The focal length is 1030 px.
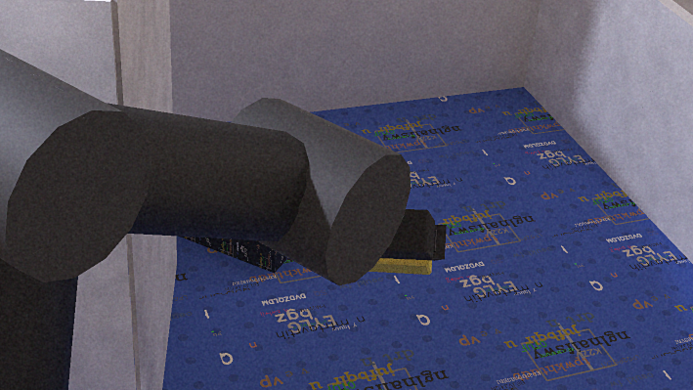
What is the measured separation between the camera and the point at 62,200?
1.688ft

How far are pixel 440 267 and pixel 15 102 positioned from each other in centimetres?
81.7

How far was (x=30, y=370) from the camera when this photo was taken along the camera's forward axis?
0.575 metres

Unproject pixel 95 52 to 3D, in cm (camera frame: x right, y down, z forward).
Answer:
(-16.1, -9.2, 67.1)

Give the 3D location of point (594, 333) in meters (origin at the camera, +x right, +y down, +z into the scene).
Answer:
(0.286, 0.160, 1.185)

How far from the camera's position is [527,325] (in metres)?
1.189

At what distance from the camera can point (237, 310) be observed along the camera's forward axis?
117.4 cm

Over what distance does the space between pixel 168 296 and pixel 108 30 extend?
1.664 feet

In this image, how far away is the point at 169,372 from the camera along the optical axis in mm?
1088

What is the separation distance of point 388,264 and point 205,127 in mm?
366

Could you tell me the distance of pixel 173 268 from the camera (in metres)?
1.181

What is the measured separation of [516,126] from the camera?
1.553m

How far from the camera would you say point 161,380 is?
3.474ft

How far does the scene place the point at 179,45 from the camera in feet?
4.616

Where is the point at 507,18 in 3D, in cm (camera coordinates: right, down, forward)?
(24.5, -26.8, 156.8)

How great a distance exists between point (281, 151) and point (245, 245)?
1.959 feet

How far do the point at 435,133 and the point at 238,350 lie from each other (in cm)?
53.6
